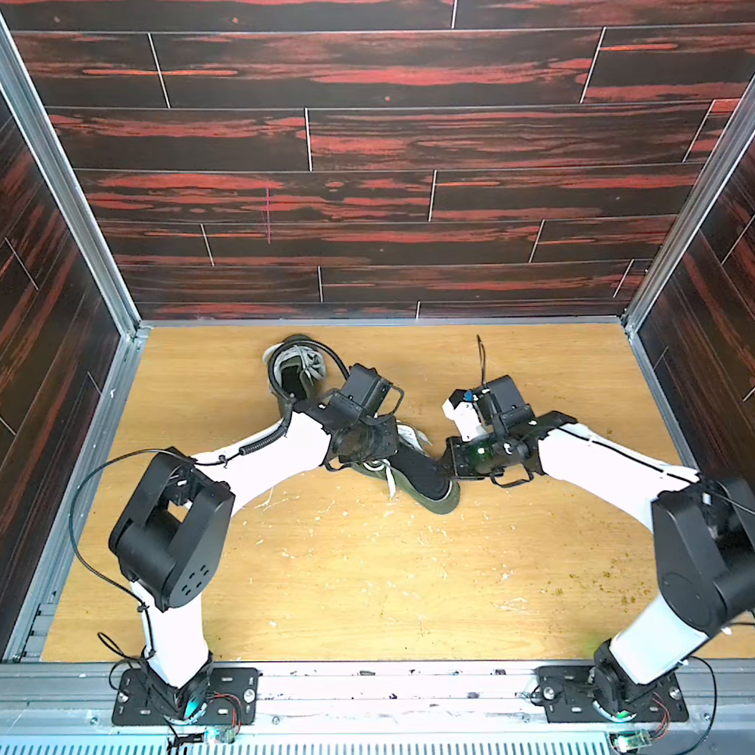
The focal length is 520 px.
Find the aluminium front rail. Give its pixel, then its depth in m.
(496, 695), 0.765 m
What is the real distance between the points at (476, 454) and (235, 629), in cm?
46.5
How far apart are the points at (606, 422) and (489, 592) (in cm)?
43.6
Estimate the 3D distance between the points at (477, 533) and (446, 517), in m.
0.058
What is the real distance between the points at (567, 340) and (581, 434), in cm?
62.4
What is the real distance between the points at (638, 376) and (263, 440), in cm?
90.1
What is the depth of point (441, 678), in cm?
78.0
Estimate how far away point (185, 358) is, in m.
1.163
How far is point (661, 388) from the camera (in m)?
1.166
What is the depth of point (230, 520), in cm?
49.5
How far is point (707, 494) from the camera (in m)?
0.508
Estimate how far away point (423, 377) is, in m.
1.115
